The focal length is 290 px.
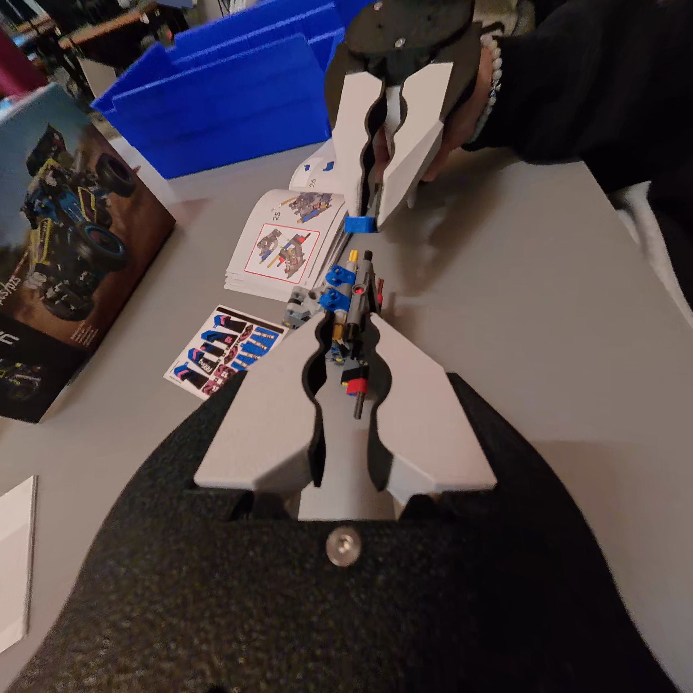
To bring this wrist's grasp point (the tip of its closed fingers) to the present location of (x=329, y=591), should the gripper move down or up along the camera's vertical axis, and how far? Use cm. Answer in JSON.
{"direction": "down", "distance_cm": 5.2}

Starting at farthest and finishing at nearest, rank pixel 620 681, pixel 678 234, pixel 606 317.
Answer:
pixel 678 234 → pixel 606 317 → pixel 620 681

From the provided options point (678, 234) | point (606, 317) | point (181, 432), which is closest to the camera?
point (181, 432)

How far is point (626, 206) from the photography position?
0.891 feet

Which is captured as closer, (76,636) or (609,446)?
(76,636)

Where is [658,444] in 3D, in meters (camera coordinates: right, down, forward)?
(0.154, 0.049, 0.143)

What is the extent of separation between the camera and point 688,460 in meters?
0.138

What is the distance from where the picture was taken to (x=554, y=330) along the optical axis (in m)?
0.184

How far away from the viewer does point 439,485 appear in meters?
0.063

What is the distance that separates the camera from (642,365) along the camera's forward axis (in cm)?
16.2

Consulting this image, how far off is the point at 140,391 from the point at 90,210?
0.592ft

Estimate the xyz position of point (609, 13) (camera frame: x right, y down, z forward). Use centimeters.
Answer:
(17.5, -22.1, 19.3)

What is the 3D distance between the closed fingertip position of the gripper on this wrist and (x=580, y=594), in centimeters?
12.5

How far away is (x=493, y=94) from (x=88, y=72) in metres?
3.518

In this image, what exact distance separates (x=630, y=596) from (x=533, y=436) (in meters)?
0.068

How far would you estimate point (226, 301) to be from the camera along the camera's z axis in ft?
0.901

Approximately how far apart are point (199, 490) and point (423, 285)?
20.5 cm

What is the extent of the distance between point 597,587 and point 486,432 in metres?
0.033

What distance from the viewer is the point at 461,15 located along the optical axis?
16.6 cm

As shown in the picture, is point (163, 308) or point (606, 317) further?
point (163, 308)

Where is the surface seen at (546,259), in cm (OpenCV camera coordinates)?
(14.6, -6.3, 21.2)

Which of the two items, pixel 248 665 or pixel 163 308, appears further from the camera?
pixel 163 308

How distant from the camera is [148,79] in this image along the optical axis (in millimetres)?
428

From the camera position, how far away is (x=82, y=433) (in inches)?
9.32

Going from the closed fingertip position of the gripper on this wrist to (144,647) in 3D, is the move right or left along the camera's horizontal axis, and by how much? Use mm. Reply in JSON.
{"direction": "left", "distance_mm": 27}

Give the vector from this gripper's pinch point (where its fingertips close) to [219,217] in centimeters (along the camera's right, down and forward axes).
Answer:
(-15.4, -14.1, 19.8)

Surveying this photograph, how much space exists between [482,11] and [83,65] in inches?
122.94
